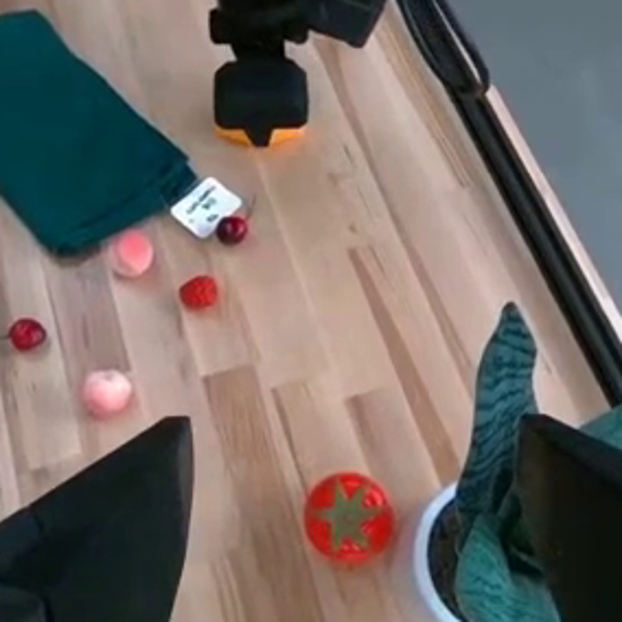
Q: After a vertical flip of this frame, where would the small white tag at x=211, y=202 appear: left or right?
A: Left.
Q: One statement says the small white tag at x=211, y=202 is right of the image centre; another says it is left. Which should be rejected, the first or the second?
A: The first.
